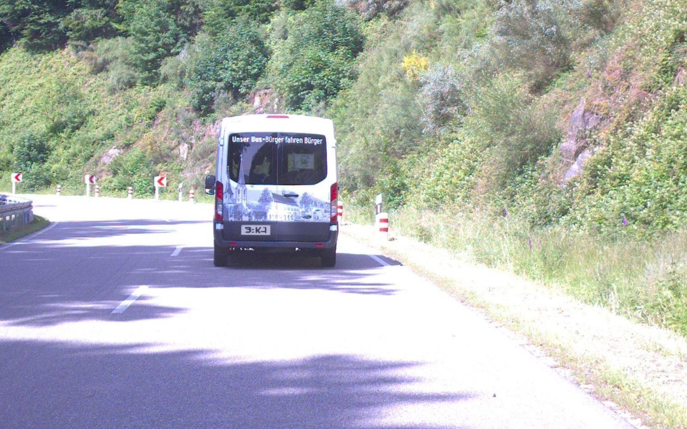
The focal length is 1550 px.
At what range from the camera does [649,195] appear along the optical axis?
967 inches

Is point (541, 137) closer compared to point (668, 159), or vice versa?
point (668, 159)

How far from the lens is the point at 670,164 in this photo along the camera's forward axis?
79.5 ft

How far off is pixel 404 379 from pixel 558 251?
13730 mm

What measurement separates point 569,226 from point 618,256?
4071 mm

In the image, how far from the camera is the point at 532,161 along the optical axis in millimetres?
34048

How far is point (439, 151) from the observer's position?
54528 mm

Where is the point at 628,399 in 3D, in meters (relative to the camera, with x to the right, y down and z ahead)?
(1.95, 1.25, 10.62)

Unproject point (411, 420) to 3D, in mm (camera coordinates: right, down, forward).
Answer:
(421, 1270, 9619)

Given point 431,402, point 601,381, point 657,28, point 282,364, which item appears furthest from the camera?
point 657,28

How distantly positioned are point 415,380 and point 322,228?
12521 millimetres

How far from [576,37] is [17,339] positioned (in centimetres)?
2563

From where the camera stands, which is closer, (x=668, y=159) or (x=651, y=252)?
(x=651, y=252)

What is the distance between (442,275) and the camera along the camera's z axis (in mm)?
23676

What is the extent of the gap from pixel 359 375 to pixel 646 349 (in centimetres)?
292

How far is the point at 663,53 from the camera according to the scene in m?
30.0

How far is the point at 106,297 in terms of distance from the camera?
18729 mm

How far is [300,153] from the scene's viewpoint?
23875 mm

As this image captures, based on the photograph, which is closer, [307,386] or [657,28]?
[307,386]

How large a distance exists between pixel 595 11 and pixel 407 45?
3813 centimetres

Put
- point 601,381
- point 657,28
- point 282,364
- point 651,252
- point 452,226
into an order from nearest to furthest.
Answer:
point 601,381 < point 282,364 < point 651,252 < point 657,28 < point 452,226

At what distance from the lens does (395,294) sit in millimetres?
19702

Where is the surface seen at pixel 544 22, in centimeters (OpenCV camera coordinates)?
(501, -476, 3866)
